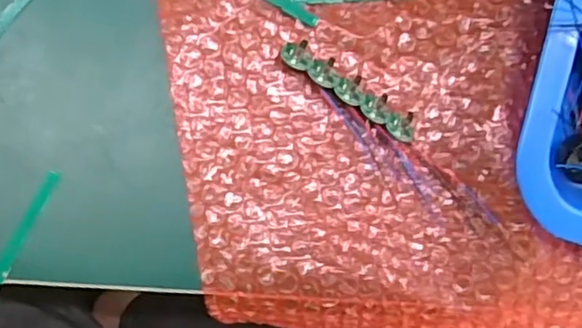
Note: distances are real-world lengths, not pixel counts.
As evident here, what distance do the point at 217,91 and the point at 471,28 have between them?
0.384ft

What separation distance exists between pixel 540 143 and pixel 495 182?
0.081 feet

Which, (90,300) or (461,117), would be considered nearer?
(461,117)

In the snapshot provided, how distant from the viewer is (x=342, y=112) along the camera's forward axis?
273 mm

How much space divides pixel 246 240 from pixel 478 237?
10.5cm

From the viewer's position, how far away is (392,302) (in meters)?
0.274

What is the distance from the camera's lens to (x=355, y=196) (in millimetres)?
277

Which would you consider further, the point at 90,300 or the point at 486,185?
the point at 90,300

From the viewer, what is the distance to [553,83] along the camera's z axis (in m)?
0.262

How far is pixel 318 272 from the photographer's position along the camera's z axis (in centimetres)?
26.7

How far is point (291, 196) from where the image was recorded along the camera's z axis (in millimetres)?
269

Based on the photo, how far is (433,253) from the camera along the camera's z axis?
283mm

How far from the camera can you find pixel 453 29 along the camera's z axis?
28.2 centimetres

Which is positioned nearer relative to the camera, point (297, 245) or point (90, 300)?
point (297, 245)

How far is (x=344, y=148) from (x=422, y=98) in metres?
0.044

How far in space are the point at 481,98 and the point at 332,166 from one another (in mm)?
72

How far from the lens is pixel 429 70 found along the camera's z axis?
0.933 feet

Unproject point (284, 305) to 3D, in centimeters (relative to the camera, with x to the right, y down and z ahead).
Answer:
(-0.4, 6.3, 26.8)

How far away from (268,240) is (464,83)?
0.113 meters

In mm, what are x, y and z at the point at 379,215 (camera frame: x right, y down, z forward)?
(39, 24, 279)

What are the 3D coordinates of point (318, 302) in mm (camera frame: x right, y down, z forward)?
(12, 62, 269)
